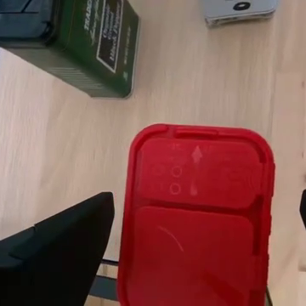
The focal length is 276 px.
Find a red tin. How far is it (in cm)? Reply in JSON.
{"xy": [200, 213], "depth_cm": 8.5}
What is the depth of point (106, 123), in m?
0.18
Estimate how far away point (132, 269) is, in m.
0.09
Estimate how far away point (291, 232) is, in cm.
29.3
